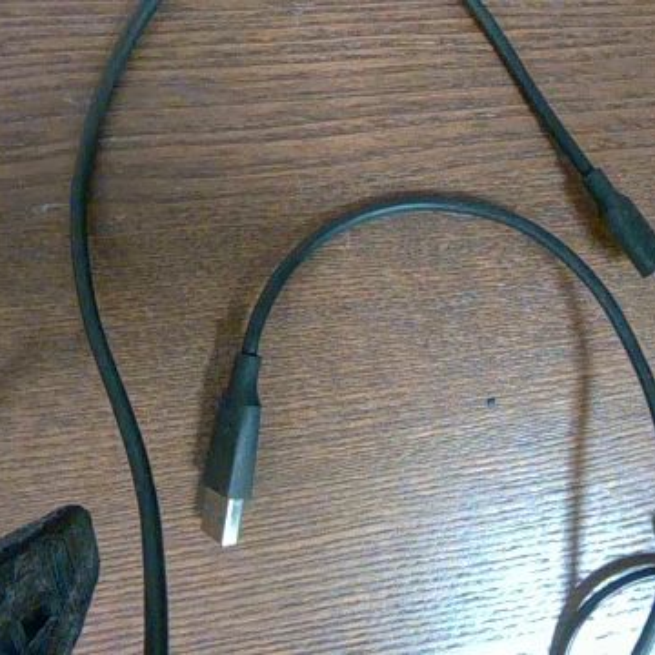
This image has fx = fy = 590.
- the small plug at pixel 230,470 left/right from fingers: 4.1cm to the left
- remaining stroke from the jaw tips to the small plug at pixel 230,470: 5.5cm
